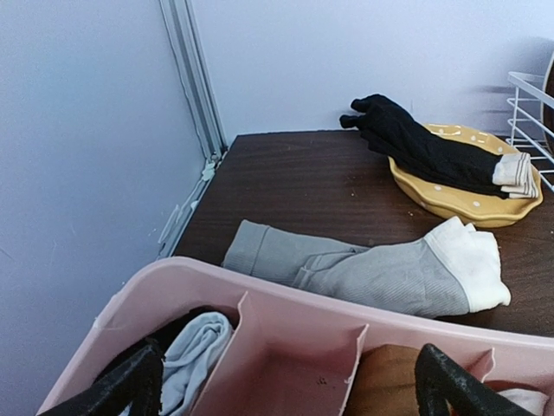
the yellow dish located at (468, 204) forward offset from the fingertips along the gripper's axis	18 centimetres
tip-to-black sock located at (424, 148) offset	Right by 15 centimetres, up by 3 centimetres, forward by 24 centimetres
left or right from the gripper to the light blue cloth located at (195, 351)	Left
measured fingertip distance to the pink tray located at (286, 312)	4 centimetres
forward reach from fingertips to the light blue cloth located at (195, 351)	2 centimetres
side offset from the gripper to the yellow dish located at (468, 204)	Right by 18 centimetres
